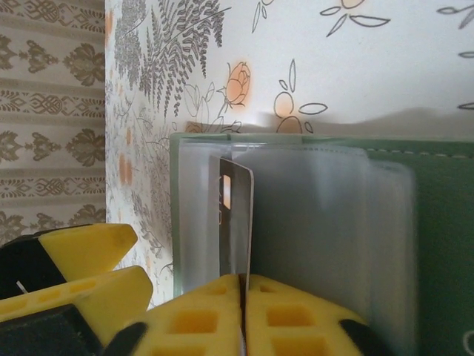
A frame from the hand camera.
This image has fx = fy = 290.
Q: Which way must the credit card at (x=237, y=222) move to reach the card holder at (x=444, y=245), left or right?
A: right
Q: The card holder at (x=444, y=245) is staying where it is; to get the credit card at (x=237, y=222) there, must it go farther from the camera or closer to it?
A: closer
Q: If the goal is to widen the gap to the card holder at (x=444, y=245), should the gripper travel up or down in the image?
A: down
